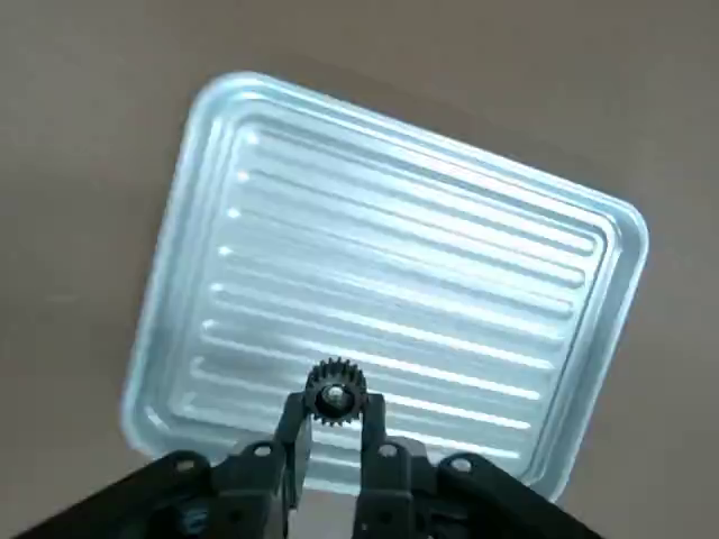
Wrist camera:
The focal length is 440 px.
**Between the tray seen at (393, 270) and the small dark toothed gear seen at (334, 395), what's the distance?**
0.100 m

**what is distance of the tray seen at (393, 270) to the camera**
0.232 m

**i need the depth for the small dark toothed gear seen at (334, 395)**
0.146 m

**please estimate depth for the spot at pixel (582, 409)**
0.261 m

**If I drew a straight line from the spot at pixel (420, 91) to the spot at pixel (380, 146), how long would it be?**
0.038 m

**Give me the range from the camera to the spot at pixel (464, 177).**
0.231 m

